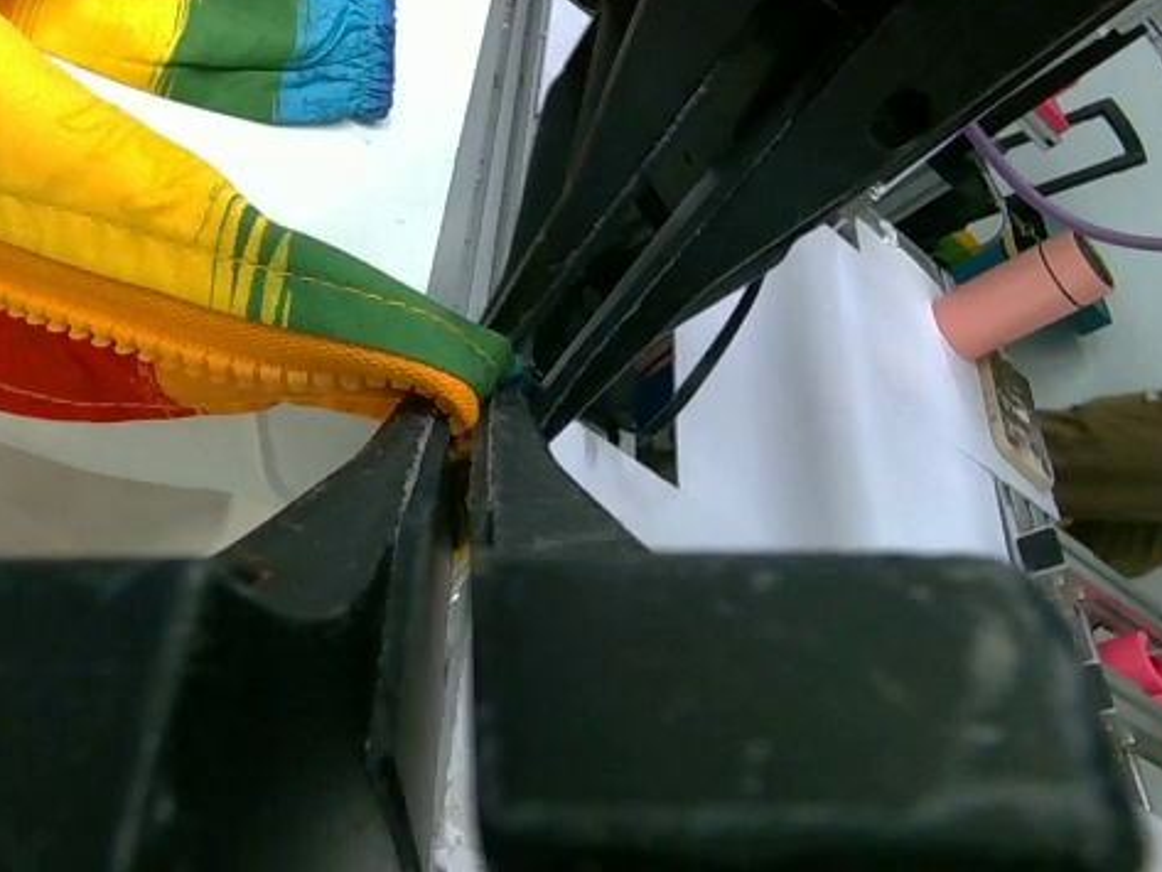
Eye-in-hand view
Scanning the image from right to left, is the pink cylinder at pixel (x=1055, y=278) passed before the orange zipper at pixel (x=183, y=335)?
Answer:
Yes
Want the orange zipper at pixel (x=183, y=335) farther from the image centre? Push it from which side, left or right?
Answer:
Right
